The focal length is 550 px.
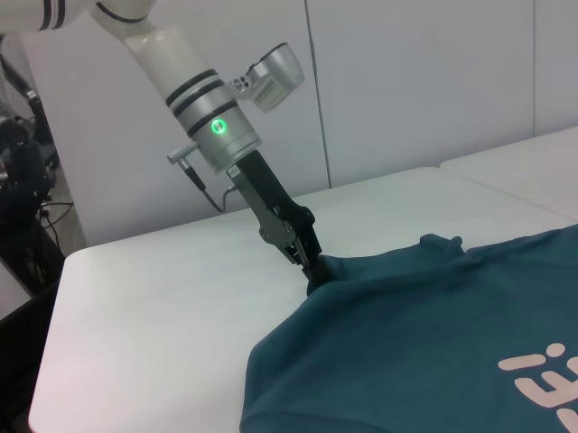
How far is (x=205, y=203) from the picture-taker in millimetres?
869

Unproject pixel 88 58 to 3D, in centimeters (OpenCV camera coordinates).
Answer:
(-28.0, -22.0, 75.4)

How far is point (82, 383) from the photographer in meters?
0.490

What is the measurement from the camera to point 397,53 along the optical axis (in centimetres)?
86.1

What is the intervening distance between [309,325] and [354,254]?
0.175m

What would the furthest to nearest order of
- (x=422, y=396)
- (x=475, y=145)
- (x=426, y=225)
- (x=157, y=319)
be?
(x=475, y=145), (x=426, y=225), (x=157, y=319), (x=422, y=396)

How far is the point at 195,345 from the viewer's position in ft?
1.706

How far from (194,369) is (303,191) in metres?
0.474

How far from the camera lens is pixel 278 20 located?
801 mm

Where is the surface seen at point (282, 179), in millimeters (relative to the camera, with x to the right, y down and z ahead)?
(-20, -64, 895)

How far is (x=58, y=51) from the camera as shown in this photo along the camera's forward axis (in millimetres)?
743

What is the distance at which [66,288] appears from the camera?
682mm

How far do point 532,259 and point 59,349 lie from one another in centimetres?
48.6

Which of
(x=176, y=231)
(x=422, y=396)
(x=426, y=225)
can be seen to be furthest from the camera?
(x=176, y=231)

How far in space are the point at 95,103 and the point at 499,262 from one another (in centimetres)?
57.3

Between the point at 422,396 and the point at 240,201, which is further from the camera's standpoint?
the point at 240,201

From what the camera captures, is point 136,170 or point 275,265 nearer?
point 275,265

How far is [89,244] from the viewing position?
2.781 ft

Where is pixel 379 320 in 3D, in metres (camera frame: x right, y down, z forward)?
(0.078, 0.093, 0.501)

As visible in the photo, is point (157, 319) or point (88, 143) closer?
point (157, 319)

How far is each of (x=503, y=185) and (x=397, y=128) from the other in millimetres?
207

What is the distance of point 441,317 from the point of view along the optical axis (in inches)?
19.41

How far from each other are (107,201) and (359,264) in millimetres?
423
